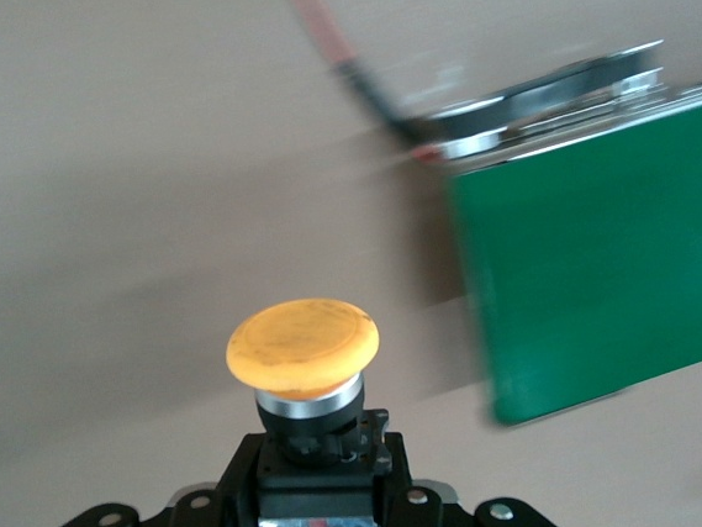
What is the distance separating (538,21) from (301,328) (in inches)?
8.93

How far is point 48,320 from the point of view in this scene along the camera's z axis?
0.890 feet

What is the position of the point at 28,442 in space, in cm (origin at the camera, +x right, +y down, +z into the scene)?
(-20.3, 11.3, 29.6)

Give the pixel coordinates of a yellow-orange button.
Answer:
(302, 348)

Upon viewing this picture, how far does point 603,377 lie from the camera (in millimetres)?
263

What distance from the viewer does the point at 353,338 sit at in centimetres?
12.6

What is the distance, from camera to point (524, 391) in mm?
260

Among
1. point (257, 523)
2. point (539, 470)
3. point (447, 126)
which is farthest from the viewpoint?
point (539, 470)

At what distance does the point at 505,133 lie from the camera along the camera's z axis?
0.21 meters

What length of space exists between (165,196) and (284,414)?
0.17 meters

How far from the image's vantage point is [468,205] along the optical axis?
0.22 meters

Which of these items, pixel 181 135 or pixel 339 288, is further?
pixel 339 288

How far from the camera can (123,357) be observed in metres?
0.29

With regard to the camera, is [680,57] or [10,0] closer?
[10,0]

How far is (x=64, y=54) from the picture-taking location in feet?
0.75

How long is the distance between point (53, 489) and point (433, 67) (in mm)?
356

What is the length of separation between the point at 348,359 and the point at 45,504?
313mm

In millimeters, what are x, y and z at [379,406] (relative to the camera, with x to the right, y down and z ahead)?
(20, 101, 332)
